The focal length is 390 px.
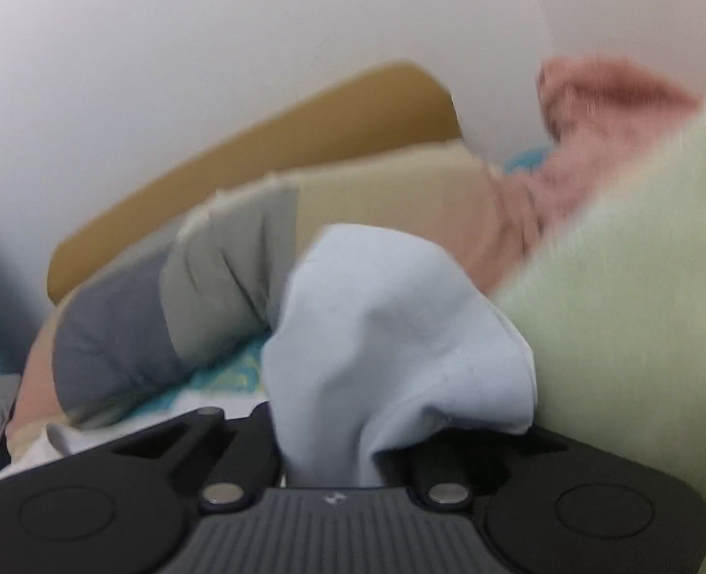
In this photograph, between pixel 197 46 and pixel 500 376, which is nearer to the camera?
pixel 500 376

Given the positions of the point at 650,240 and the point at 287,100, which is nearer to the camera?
the point at 650,240

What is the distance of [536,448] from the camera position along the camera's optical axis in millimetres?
73

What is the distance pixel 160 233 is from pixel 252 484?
1.492 feet

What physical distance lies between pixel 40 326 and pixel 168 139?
1.961 feet

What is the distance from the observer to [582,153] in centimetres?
34.2

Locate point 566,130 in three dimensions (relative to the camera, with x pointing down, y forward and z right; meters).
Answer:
(-0.195, 0.399, 0.268)

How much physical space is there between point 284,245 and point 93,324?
0.725 ft

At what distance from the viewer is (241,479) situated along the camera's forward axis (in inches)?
2.40

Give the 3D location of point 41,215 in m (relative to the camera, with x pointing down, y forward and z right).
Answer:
(-0.165, 0.644, -0.695)

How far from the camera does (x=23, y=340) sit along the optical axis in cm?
74.8

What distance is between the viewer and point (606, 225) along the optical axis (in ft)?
0.289

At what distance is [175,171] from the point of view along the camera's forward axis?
0.628m

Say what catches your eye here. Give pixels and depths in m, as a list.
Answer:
- pale green fleece blanket [642,291]: 0.073 m

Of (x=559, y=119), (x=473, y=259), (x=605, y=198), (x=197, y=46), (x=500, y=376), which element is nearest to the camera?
(x=500, y=376)

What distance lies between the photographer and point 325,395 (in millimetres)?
76

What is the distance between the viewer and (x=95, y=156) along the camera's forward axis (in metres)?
0.627

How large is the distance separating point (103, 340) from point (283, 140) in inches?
17.01
